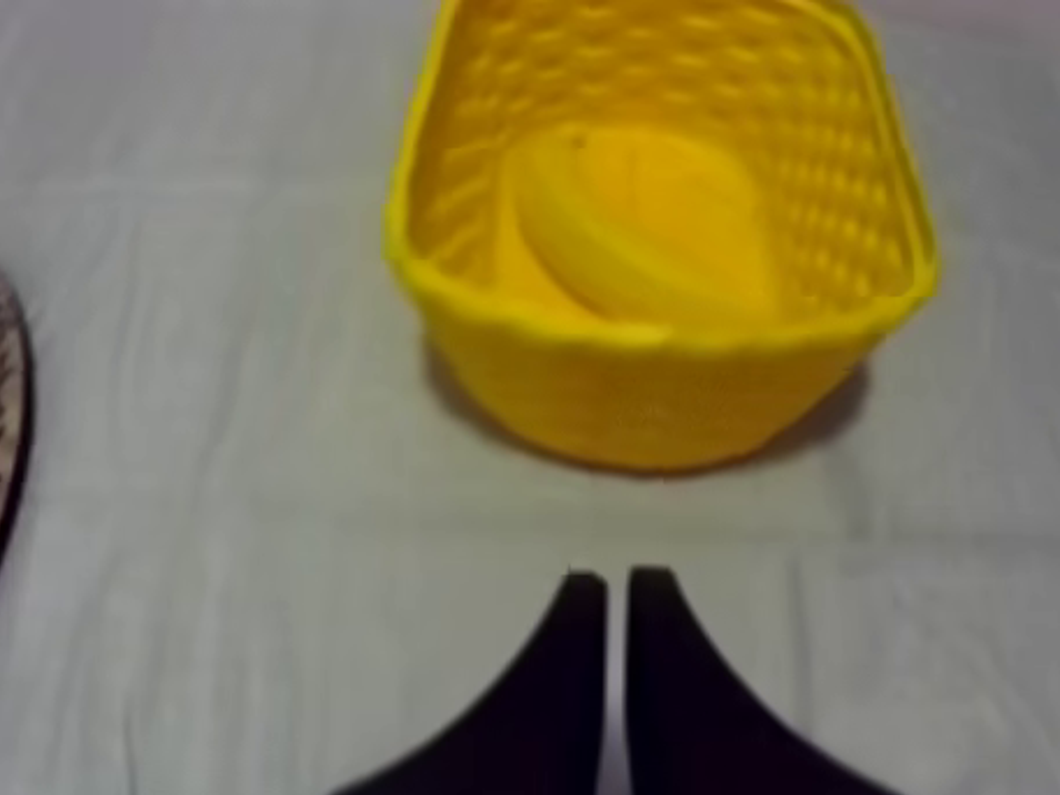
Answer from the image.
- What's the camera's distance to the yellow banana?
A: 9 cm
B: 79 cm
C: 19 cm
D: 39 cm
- D
